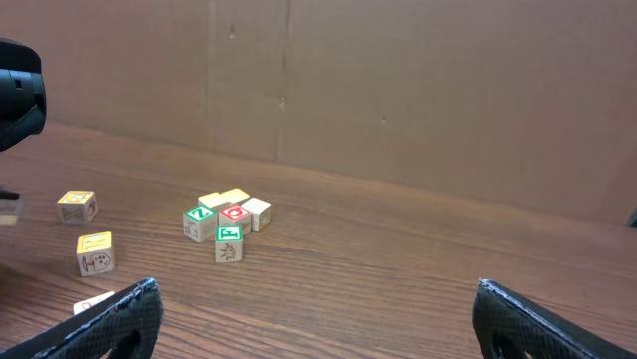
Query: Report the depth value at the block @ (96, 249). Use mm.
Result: The block @ (96, 249) sits about 325 mm away.
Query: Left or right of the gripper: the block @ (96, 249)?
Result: Left!
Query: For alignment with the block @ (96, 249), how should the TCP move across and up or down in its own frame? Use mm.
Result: Move the gripper 225 mm left and 130 mm down.
